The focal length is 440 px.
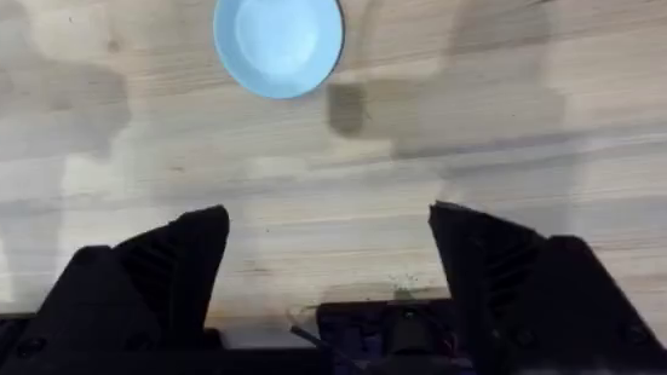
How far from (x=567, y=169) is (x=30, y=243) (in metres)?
0.58

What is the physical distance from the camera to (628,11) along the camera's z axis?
0.35 m

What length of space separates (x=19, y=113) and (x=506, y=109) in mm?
481

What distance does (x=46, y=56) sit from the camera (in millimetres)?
427

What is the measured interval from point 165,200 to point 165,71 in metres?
0.13

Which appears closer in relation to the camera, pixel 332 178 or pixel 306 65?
pixel 306 65

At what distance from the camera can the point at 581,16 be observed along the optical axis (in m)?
0.35

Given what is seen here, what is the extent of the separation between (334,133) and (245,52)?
109 millimetres

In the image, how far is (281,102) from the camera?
1.348 feet

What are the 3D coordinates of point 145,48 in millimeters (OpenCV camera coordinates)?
(-176, -130, 411)

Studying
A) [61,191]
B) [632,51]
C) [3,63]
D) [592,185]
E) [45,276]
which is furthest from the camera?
[45,276]

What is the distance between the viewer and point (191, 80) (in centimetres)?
41.5

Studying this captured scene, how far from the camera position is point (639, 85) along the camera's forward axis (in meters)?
0.36

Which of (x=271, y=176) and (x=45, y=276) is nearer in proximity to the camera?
(x=271, y=176)

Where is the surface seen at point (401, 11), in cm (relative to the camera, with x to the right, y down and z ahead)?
(5.6, -14.7, 36.9)

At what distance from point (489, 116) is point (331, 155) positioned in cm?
14.6

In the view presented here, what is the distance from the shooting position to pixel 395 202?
1.413ft

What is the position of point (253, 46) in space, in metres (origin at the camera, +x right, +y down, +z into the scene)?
(-0.071, -0.125, 0.390)

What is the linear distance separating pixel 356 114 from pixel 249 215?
0.506 ft

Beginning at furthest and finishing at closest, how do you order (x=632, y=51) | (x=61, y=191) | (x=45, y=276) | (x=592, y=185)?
(x=45, y=276)
(x=61, y=191)
(x=592, y=185)
(x=632, y=51)

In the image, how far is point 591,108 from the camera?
375mm

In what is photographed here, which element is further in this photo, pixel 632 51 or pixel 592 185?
pixel 592 185

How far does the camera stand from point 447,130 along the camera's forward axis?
39.9cm
